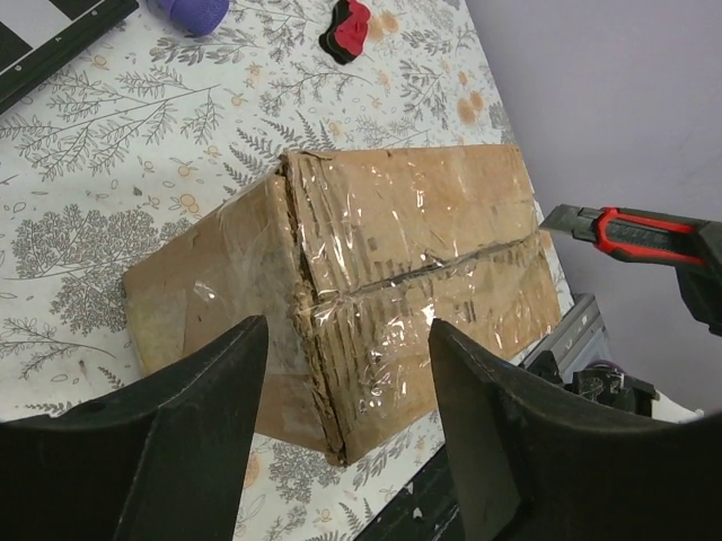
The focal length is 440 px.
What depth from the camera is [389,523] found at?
41.7 centimetres

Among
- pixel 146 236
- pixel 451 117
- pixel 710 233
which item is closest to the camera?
pixel 710 233

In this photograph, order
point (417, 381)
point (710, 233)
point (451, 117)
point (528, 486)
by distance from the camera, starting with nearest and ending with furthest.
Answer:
point (528, 486)
point (417, 381)
point (710, 233)
point (451, 117)

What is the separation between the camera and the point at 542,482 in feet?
0.208

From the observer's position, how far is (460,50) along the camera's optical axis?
2.103 feet

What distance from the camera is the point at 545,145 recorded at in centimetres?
71.3

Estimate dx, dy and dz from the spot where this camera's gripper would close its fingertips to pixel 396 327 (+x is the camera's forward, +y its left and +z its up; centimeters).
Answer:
(1.3, -1.8, -0.1)

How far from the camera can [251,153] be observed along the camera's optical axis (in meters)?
0.392

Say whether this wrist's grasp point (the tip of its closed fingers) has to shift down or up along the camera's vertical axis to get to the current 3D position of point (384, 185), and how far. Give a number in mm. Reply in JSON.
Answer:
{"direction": "up", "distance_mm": 52}

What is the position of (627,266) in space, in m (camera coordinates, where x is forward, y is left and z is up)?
(0.700, -0.440, 0.013)

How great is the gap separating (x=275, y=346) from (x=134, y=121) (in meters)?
0.270

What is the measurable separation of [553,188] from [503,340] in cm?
61.2

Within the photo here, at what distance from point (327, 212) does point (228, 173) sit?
253 mm

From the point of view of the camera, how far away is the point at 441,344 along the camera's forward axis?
132mm

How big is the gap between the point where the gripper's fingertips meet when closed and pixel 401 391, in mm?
32

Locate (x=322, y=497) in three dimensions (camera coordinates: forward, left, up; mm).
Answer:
(377, 26, -191)

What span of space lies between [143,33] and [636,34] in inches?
24.00

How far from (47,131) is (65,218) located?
6.1 cm

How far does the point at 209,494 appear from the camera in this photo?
9.3 cm

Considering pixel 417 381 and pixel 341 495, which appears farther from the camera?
pixel 341 495

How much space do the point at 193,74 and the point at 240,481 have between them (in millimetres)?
352

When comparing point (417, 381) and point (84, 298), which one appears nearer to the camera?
point (417, 381)

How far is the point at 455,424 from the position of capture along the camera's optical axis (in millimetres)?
115

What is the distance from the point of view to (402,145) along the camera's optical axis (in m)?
0.522

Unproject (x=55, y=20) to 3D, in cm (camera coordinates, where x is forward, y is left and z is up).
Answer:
(29.1, 19.7, 16.9)

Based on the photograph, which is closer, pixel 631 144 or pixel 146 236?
pixel 146 236

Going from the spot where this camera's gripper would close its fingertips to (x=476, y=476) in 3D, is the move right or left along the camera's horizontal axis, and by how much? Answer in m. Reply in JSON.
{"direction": "right", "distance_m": 0.028}
